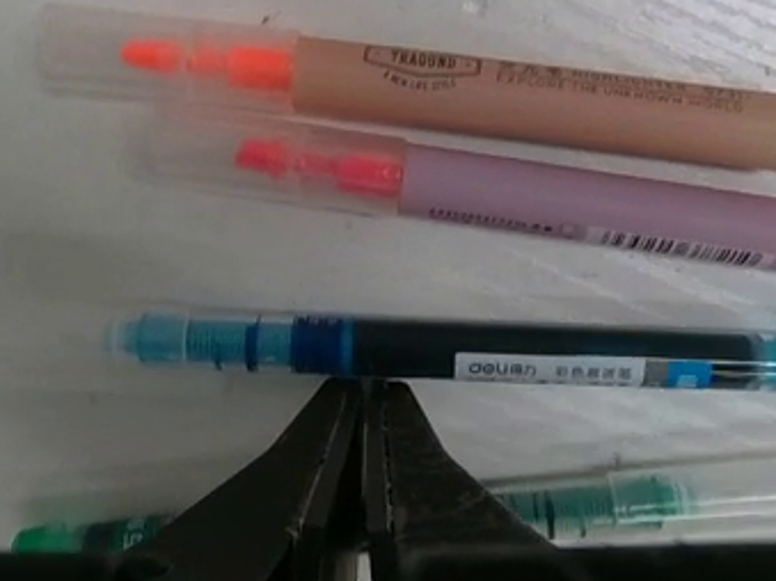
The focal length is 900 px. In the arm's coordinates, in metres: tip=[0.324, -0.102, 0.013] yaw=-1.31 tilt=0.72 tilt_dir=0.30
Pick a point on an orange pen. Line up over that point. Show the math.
Orange pen: pixel (122, 56)
Going straight down, the gripper lands at: (365, 395)
Error right in the picture ≈ -0.035 m
Error up in the picture ≈ 0.054 m
Picture right, in the arm's axes = (cos(yaw), sin(yaw)) = (cos(-1.31), sin(-1.31)) = (0.258, -0.966)
Picture up, in the arm's axes = (-sin(yaw), cos(yaw)) = (0.966, 0.258)
Move = error right × picture right + error up × picture up = -0.035 × (0.258, -0.966) + 0.054 × (0.966, 0.258) = (0.043, 0.048) m
Target = tip + move = (0.324, -0.102) + (0.043, 0.048) = (0.367, -0.054) m
Distance to move = √(0.043² + 0.048²) = 0.064 m
Lined up before the move (within 0.02 m)? 0.064 ≥ 0.02, so no
